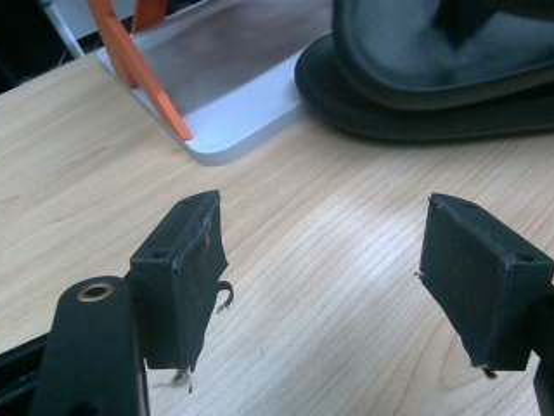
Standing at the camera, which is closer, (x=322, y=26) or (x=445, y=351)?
(x=445, y=351)

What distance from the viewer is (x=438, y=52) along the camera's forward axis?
0.694 ft

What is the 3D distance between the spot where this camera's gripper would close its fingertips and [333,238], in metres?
0.089

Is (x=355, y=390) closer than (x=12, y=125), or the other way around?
(x=355, y=390)

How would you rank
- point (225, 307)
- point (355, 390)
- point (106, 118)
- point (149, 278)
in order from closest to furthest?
point (149, 278), point (355, 390), point (225, 307), point (106, 118)

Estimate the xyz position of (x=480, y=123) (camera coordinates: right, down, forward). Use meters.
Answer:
(0.117, -0.048, 0.211)

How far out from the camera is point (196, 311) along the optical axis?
0.084m

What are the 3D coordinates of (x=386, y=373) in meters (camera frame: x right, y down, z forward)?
(0.045, 0.067, 0.150)

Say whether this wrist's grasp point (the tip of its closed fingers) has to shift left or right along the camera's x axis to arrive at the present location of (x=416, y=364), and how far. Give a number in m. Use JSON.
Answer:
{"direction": "right", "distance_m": 0.043}

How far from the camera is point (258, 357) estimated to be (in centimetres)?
16.5

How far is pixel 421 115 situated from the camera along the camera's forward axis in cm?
21.9

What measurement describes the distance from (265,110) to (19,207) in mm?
189

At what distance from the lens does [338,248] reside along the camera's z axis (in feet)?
0.638

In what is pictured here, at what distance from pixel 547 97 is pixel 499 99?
0.025 metres

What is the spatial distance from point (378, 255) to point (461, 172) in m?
0.075

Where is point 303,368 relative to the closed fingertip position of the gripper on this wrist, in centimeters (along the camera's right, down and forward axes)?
(-0.2, 6.1, 4.6)

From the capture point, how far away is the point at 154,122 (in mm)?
311

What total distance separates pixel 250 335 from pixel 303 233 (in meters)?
0.062

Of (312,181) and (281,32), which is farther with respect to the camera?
(281,32)

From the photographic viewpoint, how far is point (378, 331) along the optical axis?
0.531ft

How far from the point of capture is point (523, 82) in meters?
0.192

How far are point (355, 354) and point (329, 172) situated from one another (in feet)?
0.370

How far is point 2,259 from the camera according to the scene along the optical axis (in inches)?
9.42

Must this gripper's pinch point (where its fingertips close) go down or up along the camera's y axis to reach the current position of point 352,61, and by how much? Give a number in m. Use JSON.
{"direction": "up", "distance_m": 0.090}

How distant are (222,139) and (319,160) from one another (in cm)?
7.0

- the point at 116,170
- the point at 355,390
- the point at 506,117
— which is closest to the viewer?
the point at 355,390

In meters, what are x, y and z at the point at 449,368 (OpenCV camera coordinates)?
(0.068, 0.064, 0.146)
